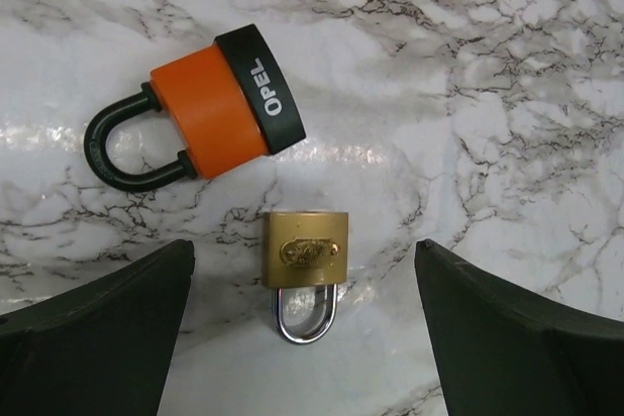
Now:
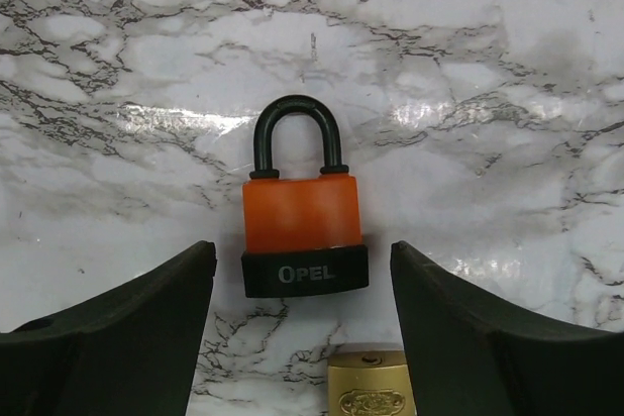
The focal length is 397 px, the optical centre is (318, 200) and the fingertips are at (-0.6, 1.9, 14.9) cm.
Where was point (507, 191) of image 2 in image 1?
[411, 74]
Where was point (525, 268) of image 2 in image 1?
[424, 142]
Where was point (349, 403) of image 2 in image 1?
[291, 251]
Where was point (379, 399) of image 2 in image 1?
[318, 246]
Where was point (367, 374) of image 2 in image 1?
[308, 220]
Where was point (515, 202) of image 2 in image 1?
[416, 84]
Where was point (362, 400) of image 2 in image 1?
[303, 248]
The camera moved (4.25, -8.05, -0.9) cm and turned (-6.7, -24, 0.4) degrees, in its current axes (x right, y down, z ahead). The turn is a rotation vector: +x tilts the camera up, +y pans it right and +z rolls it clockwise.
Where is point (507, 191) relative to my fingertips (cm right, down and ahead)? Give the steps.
Same point in image 1: (411, 74)
Lens distortion: small
Without the rotation = (411, 74) rotated by (6.7, 24, -0.4) degrees = (630, -18)
Shift in y = -18 - 191 = -209 px
Pixels from centre = -18 - 200 = -218 px
Depth = (focal length × move down - pixels from centre × move ahead) / shift = (397 × (-8.05) - (-218) × (-0.9)) / (-209) = (-3195.85 - 196.2) / (-209) = -3392.05 / (-209) = 16.2 cm
Right of the camera = (x - centre x) × depth / focal length = (507 - 318) × 16.2 / 397 = 7.7 cm
Down from the camera = (y - centre y) × depth / focal length = (191 - 200) × 16.2 / 397 = -0.4 cm
Offset = (right, down, depth) - fingertips = (7.7, -0.4, 16.2) - (-0.6, 1.9, 14.9) = (8.3, -2.3, 1.3) cm
Would the fingertips close on that exact spot? no
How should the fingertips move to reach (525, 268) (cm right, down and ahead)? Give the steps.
Same point in image 1: (424, 142)
Lens distortion: small
Without the rotation = (424, 142) rotated by (6.7, 24, -0.4) degrees = (645, 70)
Shift in y = 70 - 268 = -198 px
Pixels from centre = 70 - 200 = -130 px
Depth = (focal length × move down - pixels from centre × move ahead) / shift = (397 × (-8.05) - (-130) × (-0.9)) / (-198) = (-3195.85 - 117) / (-198) = -3312.85 / (-198) = 16.7 cm
Right of the camera = (x - centre x) × depth / focal length = (525 - 318) × 16.7 / 397 = 8.7 cm
Down from the camera = (y - centre y) × depth / focal length = (268 - 200) × 16.7 / 397 = 2.9 cm
Offset = (right, down, depth) - fingertips = (8.7, 2.9, 16.7) - (-0.6, 1.9, 14.9) = (9.3, 1.0, 1.8) cm
Would the fingertips close on that exact spot? no
